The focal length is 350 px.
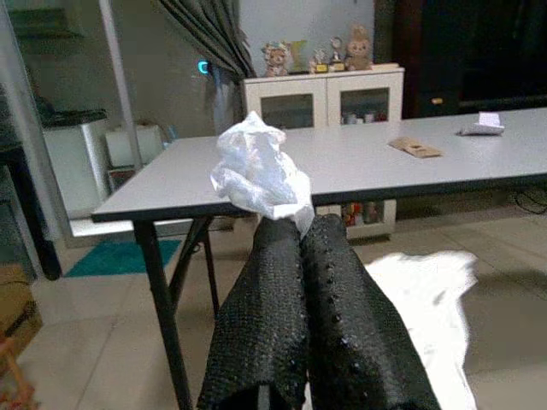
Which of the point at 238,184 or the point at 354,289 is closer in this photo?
the point at 354,289

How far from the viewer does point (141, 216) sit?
59.4 centimetres

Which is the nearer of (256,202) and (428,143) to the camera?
(256,202)

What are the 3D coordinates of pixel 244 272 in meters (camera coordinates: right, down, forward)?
(-0.006, 0.014, 0.069)

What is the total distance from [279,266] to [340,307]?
13 mm

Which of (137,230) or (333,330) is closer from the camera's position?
(333,330)

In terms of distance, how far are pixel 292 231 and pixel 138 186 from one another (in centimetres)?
69.5

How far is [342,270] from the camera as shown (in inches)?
2.70

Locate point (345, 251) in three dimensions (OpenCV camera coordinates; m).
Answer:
(0.016, 0.011, 0.076)

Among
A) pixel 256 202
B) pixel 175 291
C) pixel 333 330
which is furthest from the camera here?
pixel 175 291

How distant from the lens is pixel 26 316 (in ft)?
4.02

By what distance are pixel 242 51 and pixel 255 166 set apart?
1706 millimetres

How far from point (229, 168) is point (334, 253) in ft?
0.13

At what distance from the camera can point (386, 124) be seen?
112.3cm

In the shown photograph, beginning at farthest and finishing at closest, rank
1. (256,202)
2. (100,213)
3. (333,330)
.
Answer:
(100,213) > (256,202) > (333,330)

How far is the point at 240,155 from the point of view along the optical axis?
9.4 cm

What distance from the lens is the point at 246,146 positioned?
94 millimetres

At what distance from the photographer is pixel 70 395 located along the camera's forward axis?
1.02 metres

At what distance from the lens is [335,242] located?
0.257ft

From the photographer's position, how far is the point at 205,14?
60.86 inches

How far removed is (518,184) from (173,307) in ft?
2.32

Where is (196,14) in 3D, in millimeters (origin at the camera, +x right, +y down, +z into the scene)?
(-339, -825, 1536)
